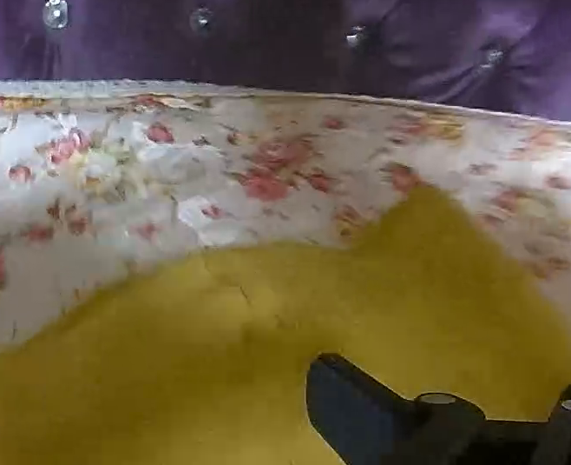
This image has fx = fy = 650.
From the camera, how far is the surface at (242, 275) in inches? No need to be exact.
It's roughly 11 inches from the lens.
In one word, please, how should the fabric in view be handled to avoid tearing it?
Gently
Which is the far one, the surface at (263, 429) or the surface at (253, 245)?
The surface at (253, 245), it's more distant.
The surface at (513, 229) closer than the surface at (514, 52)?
Yes.
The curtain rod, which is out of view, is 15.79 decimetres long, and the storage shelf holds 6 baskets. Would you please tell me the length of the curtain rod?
The curtain rod is 15.79 decimetres long.
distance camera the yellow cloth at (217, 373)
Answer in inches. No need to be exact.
Roughly 9 inches.
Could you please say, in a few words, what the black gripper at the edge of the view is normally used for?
Grasping and holding objects
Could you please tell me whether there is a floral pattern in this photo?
Yes, there is a floral pattern in the photo.
